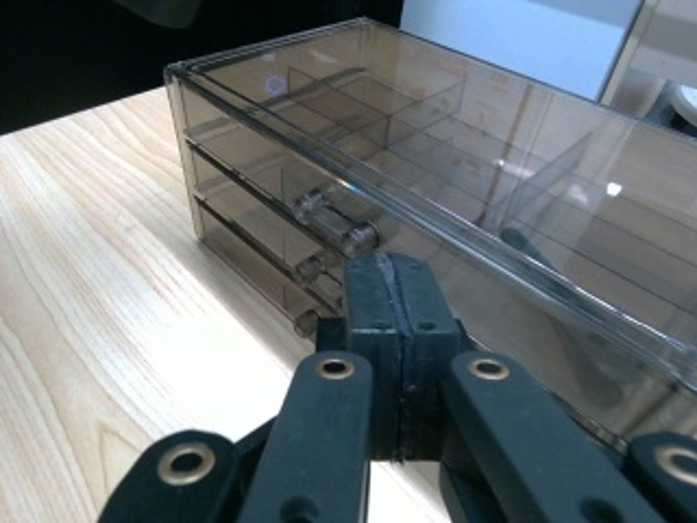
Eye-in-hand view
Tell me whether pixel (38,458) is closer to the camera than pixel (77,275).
yes

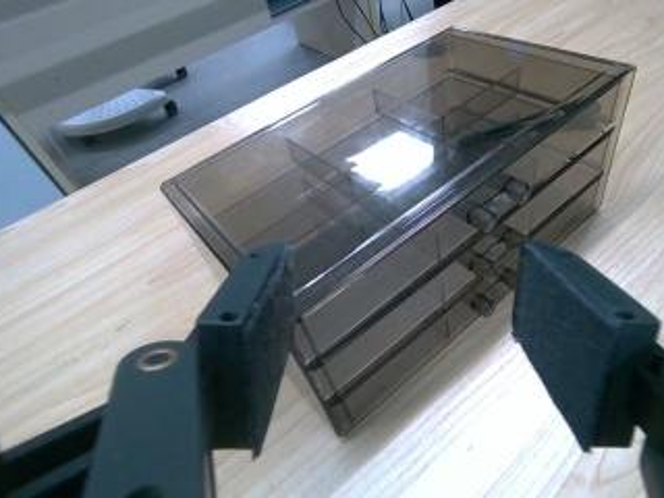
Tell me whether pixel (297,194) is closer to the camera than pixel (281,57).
yes

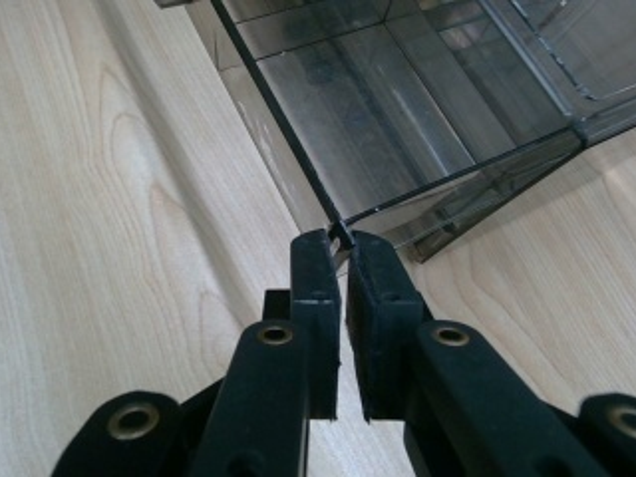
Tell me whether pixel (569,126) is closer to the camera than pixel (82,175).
yes

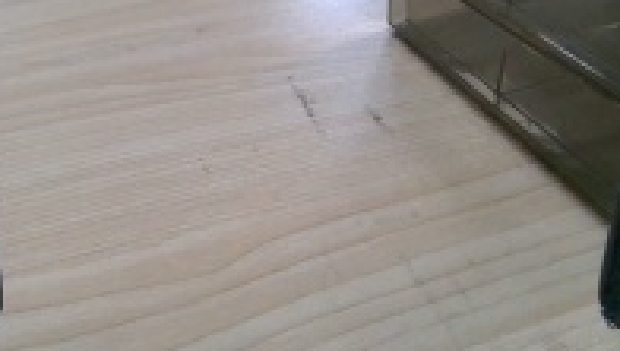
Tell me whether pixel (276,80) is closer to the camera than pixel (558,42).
no

